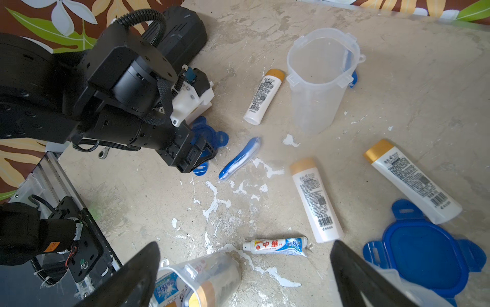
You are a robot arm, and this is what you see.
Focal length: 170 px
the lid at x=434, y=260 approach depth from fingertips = 80 mm
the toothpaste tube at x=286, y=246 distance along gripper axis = 115 mm
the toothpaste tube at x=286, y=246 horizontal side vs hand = right
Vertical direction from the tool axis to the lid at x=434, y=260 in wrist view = down
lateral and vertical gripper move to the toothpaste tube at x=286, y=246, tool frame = 65 mm right and 150 mm down
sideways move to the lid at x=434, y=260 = 244 mm right
